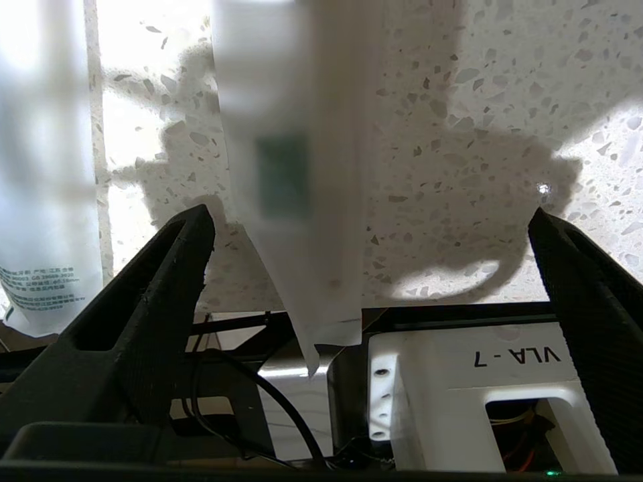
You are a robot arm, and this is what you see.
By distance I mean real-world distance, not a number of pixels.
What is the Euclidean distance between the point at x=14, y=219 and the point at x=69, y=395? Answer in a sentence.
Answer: My estimate is 0.075 m.
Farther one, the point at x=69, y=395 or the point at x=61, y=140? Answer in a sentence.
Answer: The point at x=61, y=140 is farther.
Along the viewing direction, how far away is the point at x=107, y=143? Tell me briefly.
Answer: Around 0.125 m.
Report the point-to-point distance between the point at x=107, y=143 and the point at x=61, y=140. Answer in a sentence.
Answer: I get 0.014 m.
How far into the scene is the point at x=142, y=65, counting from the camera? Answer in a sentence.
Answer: I'd estimate 0.111 m.
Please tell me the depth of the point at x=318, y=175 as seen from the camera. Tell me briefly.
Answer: 0.125 m, roughly.
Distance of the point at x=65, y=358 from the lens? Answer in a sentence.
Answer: It's roughly 0.080 m from the lens.
